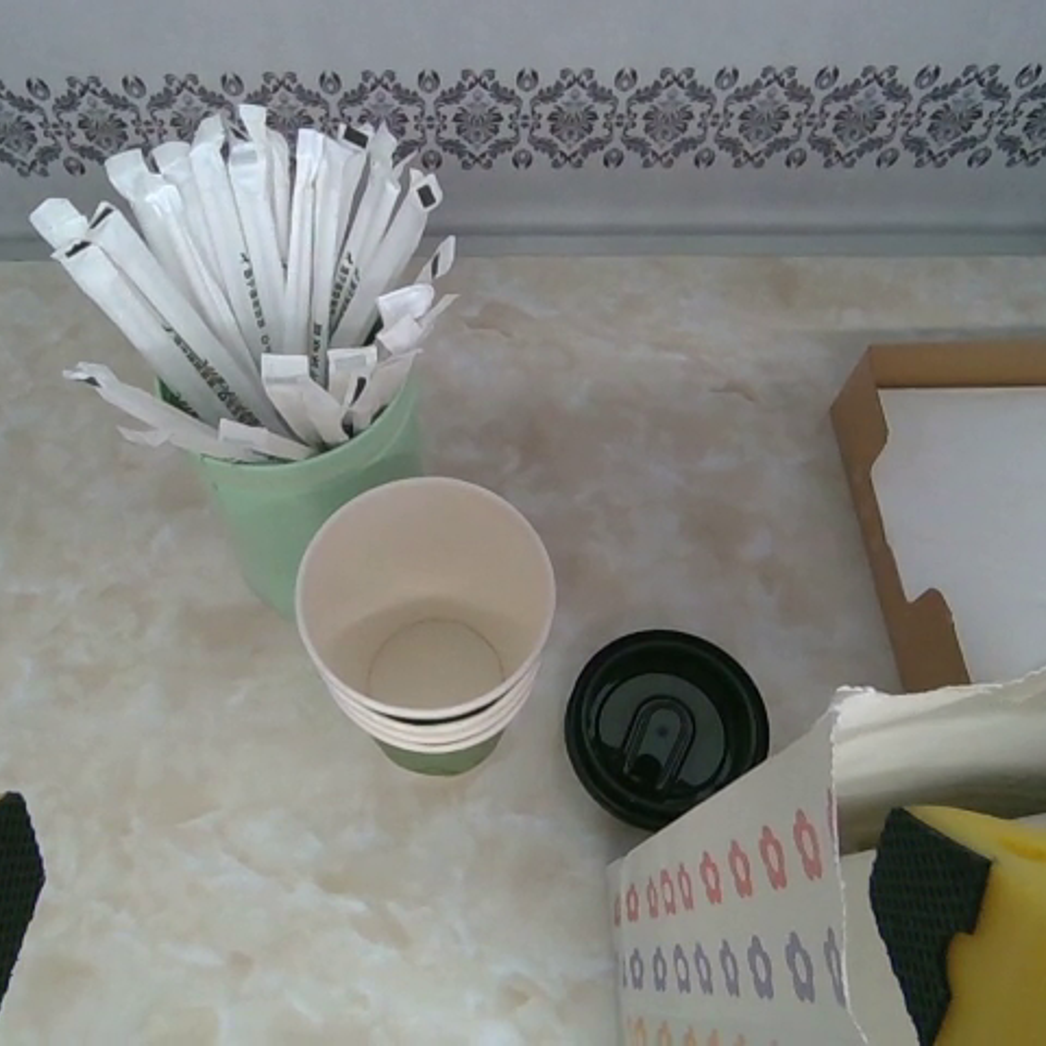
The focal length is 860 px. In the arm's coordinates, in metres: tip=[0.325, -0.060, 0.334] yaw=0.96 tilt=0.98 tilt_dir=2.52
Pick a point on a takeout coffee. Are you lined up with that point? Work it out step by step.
Takeout coffee: pixel (665, 726)
Where the gripper would land if lowered straight down: (439, 978)
Error right in the image ≈ 0.104 m
Error up in the image ≈ 0.104 m
Image right, in the arm's axes = (cos(yaw), sin(yaw)) = (cos(0.96), sin(0.96)) = (0.574, 0.819)
Image up, in the arm's axes = (-sin(yaw), cos(yaw)) = (-0.819, 0.574)
Move = error right * image right + error up * image up = 0.104 * (0.574, 0.819) + 0.104 * (-0.819, 0.574) = (-0.025, 0.145) m
New position = tip + move = (0.325, -0.060) + (-0.025, 0.145) = (0.300, 0.085) m
Length of the move = sqrt((-0.025)^2 + 0.145^2) = 0.147 m
Lined up (within 0.02 m)? 0.147 >= 0.02, so no
